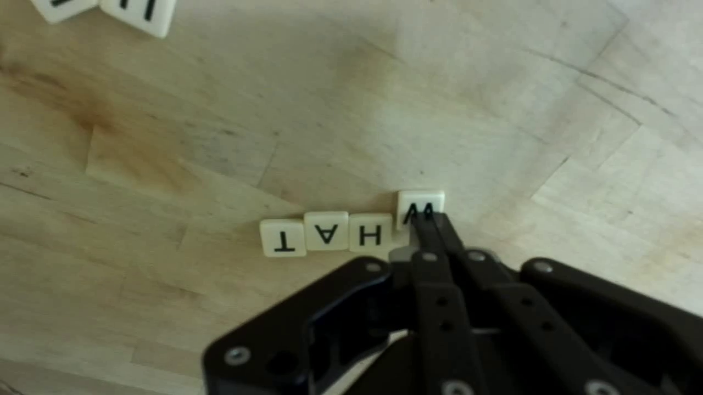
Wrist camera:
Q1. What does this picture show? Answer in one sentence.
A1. A black gripper is at the W tile at the end of a row of off-white letter tiles that spell WHAT, upside down in this view, on a light wooden surface, with more tiles partly visible at the top left.

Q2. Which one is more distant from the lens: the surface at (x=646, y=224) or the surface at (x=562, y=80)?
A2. the surface at (x=646, y=224)

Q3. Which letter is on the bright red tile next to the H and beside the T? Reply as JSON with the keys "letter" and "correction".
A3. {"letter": "A", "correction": "The tile is not bright red; it is off-white."}

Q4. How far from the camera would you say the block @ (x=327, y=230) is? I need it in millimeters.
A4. 172 millimetres

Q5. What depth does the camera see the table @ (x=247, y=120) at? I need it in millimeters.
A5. 146 millimetres

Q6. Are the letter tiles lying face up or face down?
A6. Face up

